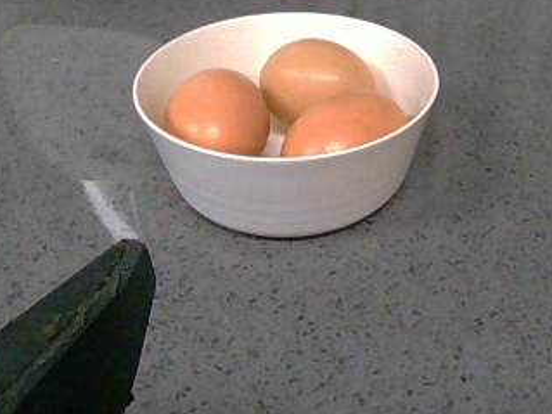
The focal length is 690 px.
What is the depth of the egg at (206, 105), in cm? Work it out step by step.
Real size ≈ 3.9 cm
Edge pixels: (171, 97), (269, 121)
Size in the image = √((269 − 171)² + (121 − 97)²) = 101 px
Depth = focal length × real size ÷ size in the image = 690 × 3.9 ÷ 101 = 26.6 cm
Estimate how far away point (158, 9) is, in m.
0.44
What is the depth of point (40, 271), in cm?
24.2
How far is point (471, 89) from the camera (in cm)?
36.1
